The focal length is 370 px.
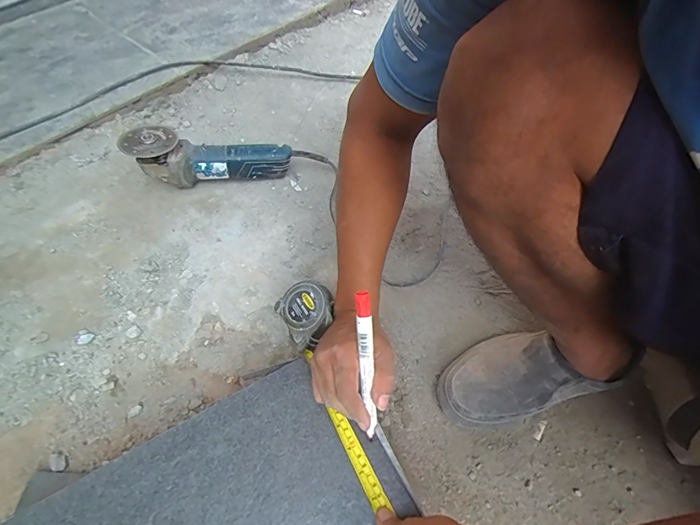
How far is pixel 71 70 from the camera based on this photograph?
1009 mm

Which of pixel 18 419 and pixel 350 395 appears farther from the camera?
pixel 18 419

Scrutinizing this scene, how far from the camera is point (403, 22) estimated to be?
0.304 meters

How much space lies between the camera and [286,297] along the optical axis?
1.564ft

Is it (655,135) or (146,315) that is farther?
(146,315)

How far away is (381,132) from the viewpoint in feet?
1.304

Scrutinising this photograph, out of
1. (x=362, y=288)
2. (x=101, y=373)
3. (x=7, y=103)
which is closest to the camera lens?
(x=362, y=288)

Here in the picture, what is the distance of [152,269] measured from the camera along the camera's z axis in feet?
2.024

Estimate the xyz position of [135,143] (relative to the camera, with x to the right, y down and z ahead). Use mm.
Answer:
(-371, -205, 642)

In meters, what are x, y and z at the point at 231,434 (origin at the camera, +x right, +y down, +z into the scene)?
(-0.133, 0.192, 0.415)

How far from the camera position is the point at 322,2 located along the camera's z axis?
1006 mm

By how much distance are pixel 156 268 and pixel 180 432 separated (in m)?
0.301

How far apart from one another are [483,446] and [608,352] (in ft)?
0.614

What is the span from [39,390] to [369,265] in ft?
1.617

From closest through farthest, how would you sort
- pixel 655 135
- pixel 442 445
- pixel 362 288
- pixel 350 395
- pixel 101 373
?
pixel 655 135 → pixel 350 395 → pixel 362 288 → pixel 442 445 → pixel 101 373

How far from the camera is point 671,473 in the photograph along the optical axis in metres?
0.446

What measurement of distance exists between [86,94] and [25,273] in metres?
0.513

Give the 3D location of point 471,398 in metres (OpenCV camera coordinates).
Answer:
(0.150, 0.169, 0.459)

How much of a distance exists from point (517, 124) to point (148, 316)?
563mm

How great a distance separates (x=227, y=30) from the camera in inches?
38.69

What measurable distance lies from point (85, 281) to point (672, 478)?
2.849 ft

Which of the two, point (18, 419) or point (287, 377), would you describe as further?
point (18, 419)

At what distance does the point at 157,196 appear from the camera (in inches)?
27.83
